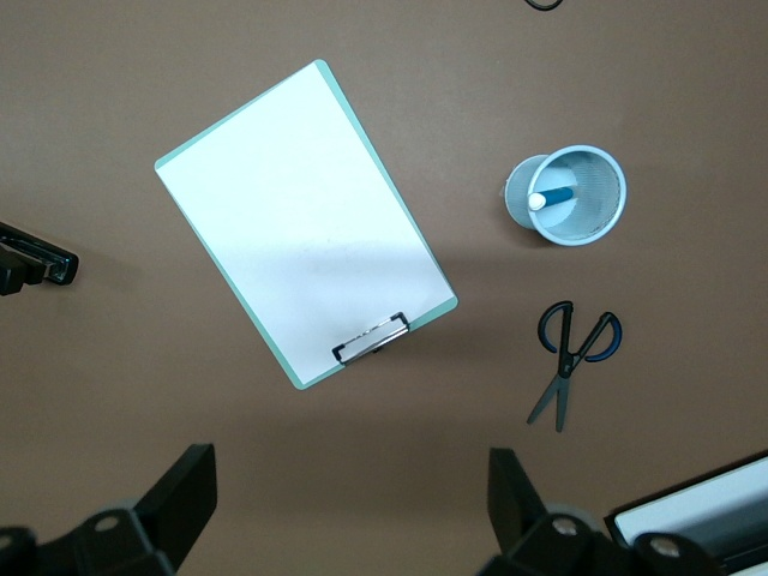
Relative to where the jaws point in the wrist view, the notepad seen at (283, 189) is 130 millimeters up.
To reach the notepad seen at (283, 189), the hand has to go left.
